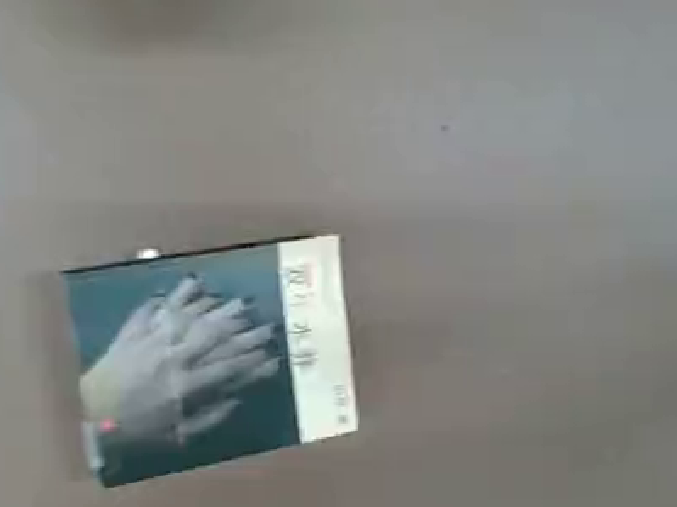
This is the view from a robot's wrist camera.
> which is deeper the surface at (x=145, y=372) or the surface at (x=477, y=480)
The surface at (x=477, y=480)
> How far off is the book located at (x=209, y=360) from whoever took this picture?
0.487 m
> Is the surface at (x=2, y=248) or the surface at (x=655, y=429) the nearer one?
The surface at (x=2, y=248)
